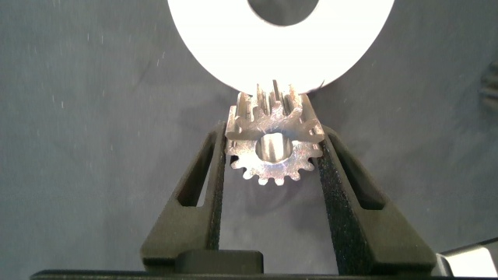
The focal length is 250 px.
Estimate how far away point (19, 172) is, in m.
0.192
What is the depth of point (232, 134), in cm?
10.1
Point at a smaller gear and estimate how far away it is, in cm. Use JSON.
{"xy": [268, 125], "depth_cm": 10.0}
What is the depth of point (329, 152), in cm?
9.9
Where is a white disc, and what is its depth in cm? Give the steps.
Position in the image: (233, 47)
Opposite edges: (187, 47), (369, 47)
Apparent span = 369 - 187 = 182 px
Actual span ~ 12.0 cm
Distance = focal length * actual span / apparent span = 250 * 12.0 / 182 = 16.5 cm
